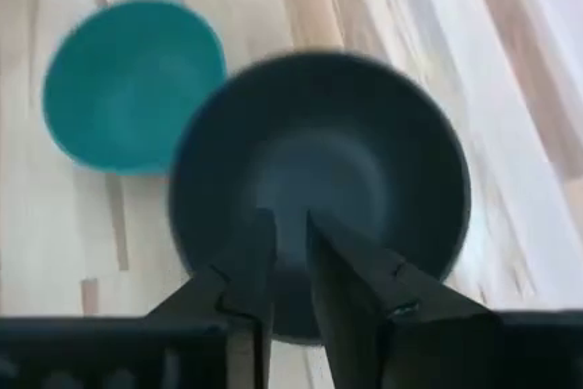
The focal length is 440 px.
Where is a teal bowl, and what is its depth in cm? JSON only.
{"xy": [135, 72], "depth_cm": 39.6}
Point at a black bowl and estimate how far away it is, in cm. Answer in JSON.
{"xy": [319, 134], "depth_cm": 26.9}
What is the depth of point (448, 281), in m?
0.332
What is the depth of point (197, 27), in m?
0.348
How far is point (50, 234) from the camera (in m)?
0.385
